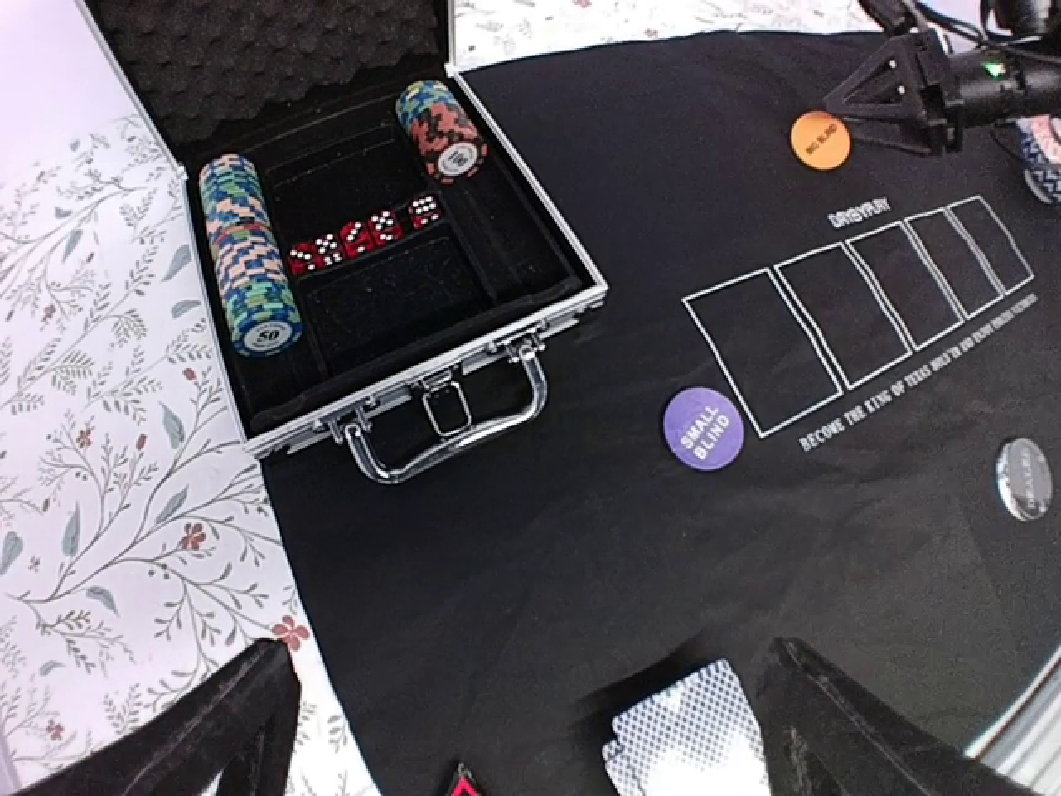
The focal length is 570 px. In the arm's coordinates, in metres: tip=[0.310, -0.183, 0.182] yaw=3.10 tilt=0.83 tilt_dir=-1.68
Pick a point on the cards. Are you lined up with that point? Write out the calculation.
Cards: at (690, 740)
Where the gripper would land if lowered straight down: (502, 634)
Gap right in the picture ≈ 0.086 m
Gap up in the picture ≈ -0.053 m
Picture right, in the arm's axes = (cos(yaw), sin(yaw)) = (cos(3.10), sin(3.10)) = (-0.999, 0.042)
Picture up, in the arm's axes = (-sin(yaw), cos(yaw)) = (-0.042, -0.999)
Move = gap right × picture right + gap up × picture up = 0.086 × (-0.999, 0.042) + (-0.053) × (-0.042, -0.999) = (-0.084, 0.057) m
Target = tip + move = (0.310, -0.183) + (-0.084, 0.057) = (0.226, -0.126) m
Distance to move = √((-0.084)² + 0.057²) = 0.102 m
Lined up (within 0.02 m)? 0.102 ≥ 0.02, so no
